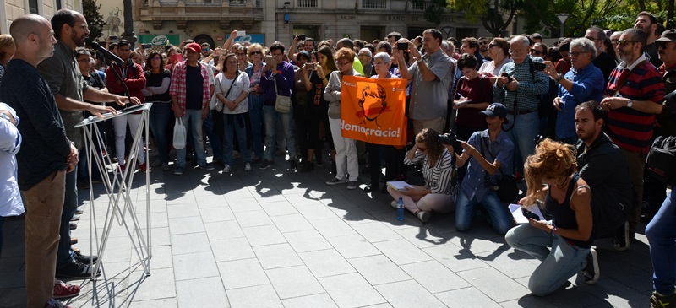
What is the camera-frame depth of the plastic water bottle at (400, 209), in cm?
657.0
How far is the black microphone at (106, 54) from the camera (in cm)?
495.5
